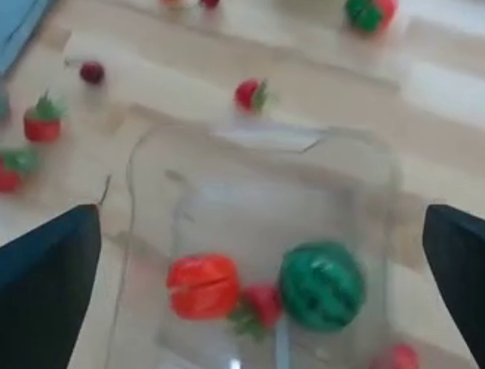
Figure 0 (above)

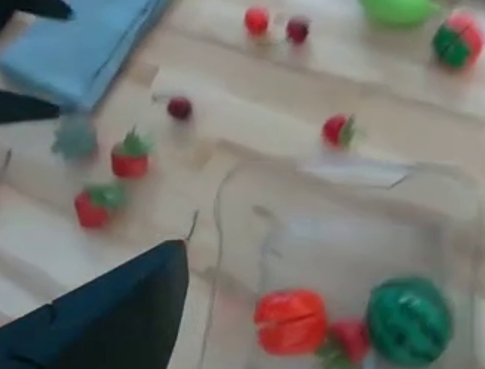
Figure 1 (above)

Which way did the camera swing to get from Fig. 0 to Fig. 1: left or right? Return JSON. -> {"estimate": "left"}
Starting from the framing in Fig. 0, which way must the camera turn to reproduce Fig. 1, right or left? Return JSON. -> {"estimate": "left"}
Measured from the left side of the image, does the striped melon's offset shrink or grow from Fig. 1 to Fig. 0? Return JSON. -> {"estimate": "shrink"}
